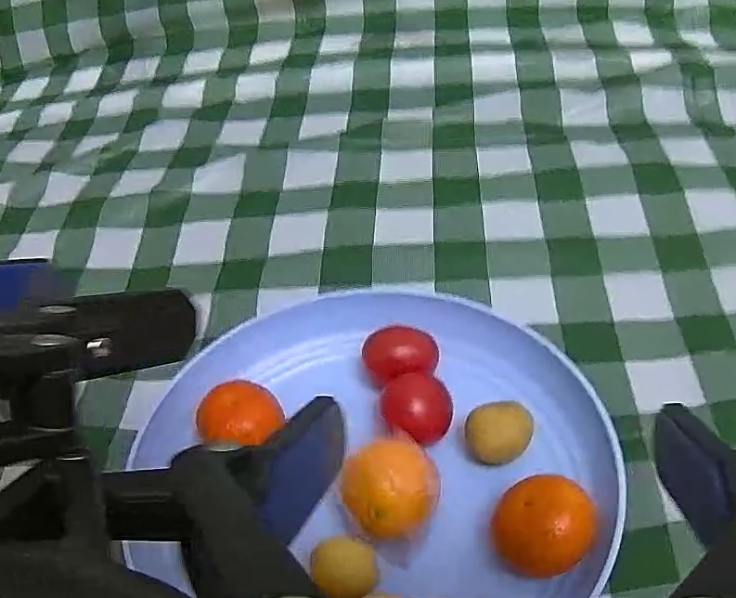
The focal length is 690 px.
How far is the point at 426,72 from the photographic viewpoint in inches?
19.88

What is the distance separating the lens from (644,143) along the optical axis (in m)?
0.422

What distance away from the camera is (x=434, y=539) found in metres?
0.263

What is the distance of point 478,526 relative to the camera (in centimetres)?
26.3

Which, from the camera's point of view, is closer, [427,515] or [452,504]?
[427,515]

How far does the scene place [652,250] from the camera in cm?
36.1

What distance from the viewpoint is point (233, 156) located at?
470mm

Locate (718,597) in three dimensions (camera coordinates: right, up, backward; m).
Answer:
(0.033, -0.030, -0.057)

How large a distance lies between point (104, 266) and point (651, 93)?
391 millimetres

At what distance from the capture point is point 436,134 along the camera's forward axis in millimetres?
454

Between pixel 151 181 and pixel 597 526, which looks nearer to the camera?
pixel 597 526

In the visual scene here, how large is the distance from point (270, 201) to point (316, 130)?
83 millimetres

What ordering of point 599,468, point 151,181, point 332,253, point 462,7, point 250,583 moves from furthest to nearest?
point 462,7 → point 151,181 → point 332,253 → point 599,468 → point 250,583

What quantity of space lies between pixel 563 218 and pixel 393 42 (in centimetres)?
24.8

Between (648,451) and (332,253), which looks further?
(332,253)

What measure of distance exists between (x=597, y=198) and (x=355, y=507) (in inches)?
9.47

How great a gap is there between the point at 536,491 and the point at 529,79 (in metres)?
0.342

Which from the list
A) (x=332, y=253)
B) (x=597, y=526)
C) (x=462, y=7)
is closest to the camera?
(x=597, y=526)

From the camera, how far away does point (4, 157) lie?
0.501 meters

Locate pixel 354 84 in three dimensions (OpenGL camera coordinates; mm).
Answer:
(-14, 161, -508)

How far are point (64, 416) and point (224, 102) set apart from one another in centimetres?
43.1

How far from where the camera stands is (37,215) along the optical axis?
0.447 meters

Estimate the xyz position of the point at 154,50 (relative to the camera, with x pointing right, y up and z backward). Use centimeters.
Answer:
(-20.4, 22.1, -59.2)
